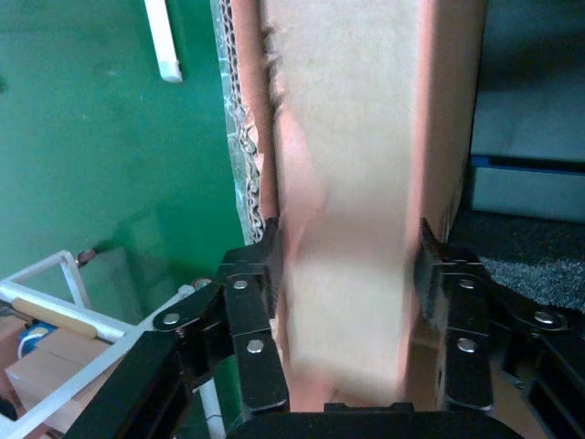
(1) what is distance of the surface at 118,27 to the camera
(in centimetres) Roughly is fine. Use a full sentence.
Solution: The camera sees the surface at 118,27 at a depth of 132 centimeters.
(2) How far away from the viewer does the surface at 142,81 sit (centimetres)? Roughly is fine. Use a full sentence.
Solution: The surface at 142,81 lies at roughly 138 centimeters from the camera.
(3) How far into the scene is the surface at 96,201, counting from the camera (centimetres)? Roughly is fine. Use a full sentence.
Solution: From the viewpoint of this photo, the surface at 96,201 is 185 centimeters away.
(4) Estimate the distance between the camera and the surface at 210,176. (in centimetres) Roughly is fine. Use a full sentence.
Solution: The surface at 210,176 sits 143 centimeters from the camera.
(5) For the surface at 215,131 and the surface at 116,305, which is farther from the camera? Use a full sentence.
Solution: As for the surface at 215,131 and the surface at 116,305, the farther away is the surface at 116,305.
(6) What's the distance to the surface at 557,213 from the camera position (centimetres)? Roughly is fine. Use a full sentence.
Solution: The surface at 557,213 is at a depth of 31 centimeters.
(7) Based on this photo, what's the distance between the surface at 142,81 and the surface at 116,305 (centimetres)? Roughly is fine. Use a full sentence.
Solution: In the real scene, the surface at 142,81 and the surface at 116,305 are separated by 135 centimeters, point to point.
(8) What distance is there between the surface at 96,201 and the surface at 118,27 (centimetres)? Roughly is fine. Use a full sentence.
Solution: A string stretched from the surface at 96,201 to the surface at 118,27 would measure 82 centimeters.
